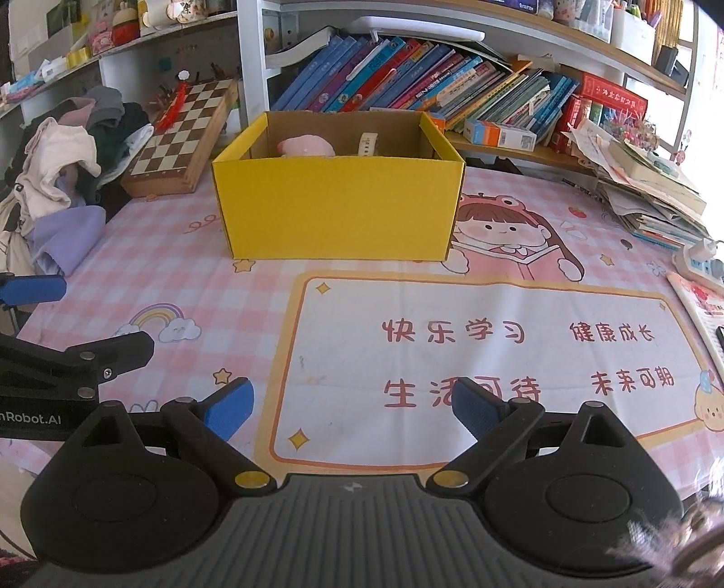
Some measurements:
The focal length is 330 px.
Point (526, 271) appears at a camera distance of 35.6 centimetres.
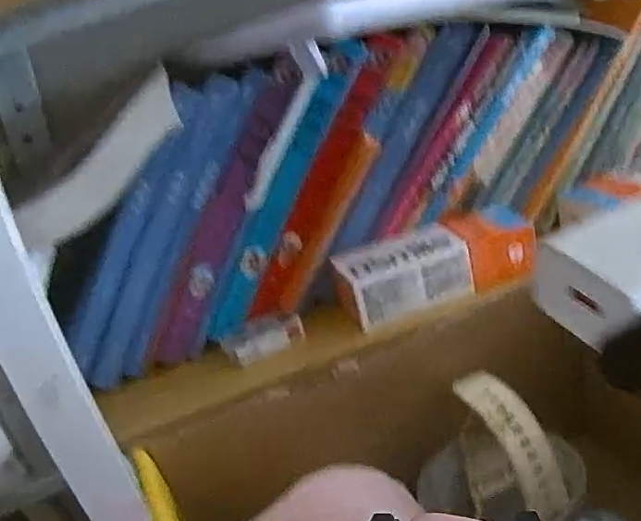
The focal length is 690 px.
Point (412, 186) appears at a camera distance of 51.5 centimetres.
